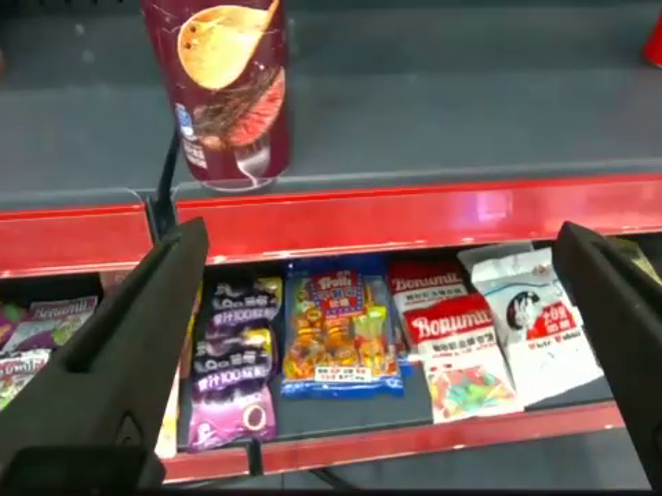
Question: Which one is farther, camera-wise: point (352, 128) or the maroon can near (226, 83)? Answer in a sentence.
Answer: Of the two, point (352, 128) and the maroon can near (226, 83), the farther is point (352, 128).

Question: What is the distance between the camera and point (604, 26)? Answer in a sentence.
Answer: Measured from the camera, point (604, 26) is 45.2cm away.

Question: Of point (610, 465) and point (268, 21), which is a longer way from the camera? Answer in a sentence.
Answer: In terms of distance to the camera, between point (610, 465) and point (268, 21) the larger belongs to point (610, 465).

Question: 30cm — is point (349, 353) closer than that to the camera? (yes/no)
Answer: no

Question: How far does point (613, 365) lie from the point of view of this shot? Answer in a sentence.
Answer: Along the camera's viewing axis, point (613, 365) is 9.8cm out.

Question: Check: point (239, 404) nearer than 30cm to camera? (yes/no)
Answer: no

